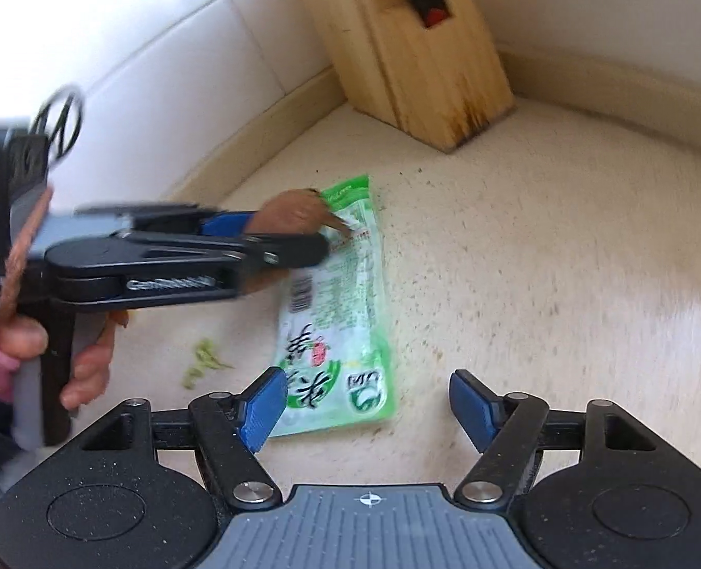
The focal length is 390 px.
Measured point to point, the surface at (167,296) and the surface at (624,201) are 0.248m apart.
The camera is separated from the surface at (545,426) by 0.080m.
The 3D distance between the surface at (545,426) and the surface at (528,95) comes to 0.277m.
Between the surface at (365,196) and the surface at (107,324), the distance is 0.183m.
The distance from the camera to the surface at (365,196) exceeds that to the surface at (167,296) by 0.120m.
The z-distance from the camera to the surface at (624,201) is 0.188m.
